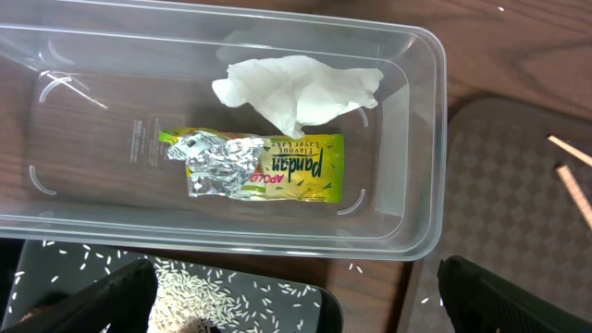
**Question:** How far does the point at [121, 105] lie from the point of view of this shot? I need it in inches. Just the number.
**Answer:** 10.2

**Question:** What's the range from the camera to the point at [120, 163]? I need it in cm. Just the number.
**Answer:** 25.5

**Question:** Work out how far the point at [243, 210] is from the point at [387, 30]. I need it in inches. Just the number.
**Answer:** 6.8

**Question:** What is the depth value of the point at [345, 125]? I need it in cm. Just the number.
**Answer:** 26.4

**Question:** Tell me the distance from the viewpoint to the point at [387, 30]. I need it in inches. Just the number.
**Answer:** 6.6

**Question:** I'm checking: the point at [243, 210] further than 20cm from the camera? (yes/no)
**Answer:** yes

